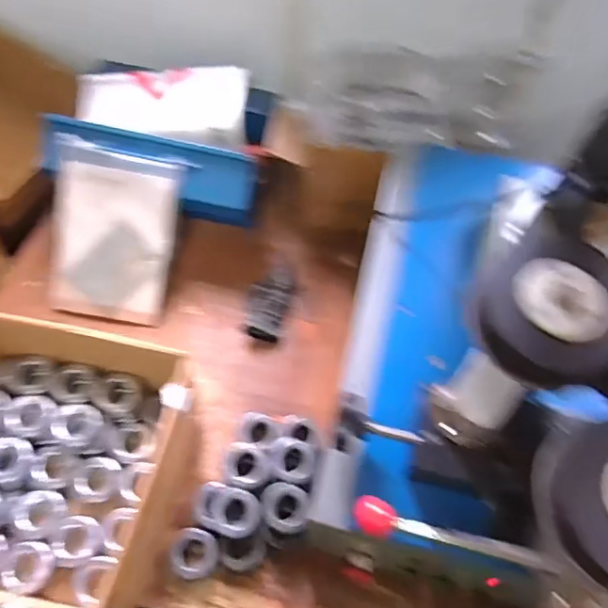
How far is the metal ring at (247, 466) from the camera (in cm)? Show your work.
Opposite edges: (247, 443), (247, 489)
Actual span ≈ 6.5 cm
Apparent span = 489 - 443 = 46 px
Focal length ≈ 540 px
Distance = focal length * actual span / apparent span = 540 * 6.5 / 46 = 76.3 cm
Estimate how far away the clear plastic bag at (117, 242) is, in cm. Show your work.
Opposite edges: (121, 153), (100, 318)
Actual span ≈ 27.7 cm
Apparent span = sqrt((121 - 100)^2 + (318 - 153)^2) = 166 px
Distance = focal length * actual span / apparent span = 540 * 27.7 / 166 = 90.1 cm
